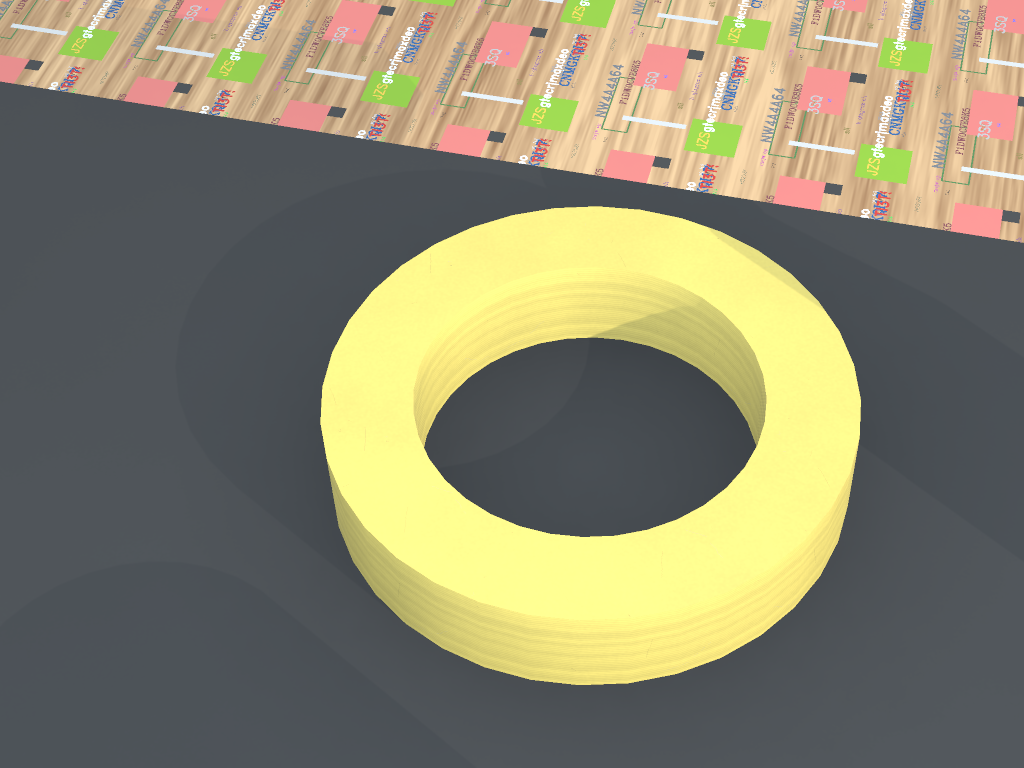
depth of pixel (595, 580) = 36.5 cm
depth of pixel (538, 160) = 163.4 cm
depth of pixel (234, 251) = 46.3 cm
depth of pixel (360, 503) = 37.9 cm
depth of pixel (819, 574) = 39.2 cm
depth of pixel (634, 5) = 177.3 cm
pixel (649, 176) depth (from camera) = 161.6 cm
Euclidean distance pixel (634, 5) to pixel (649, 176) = 24.0 cm
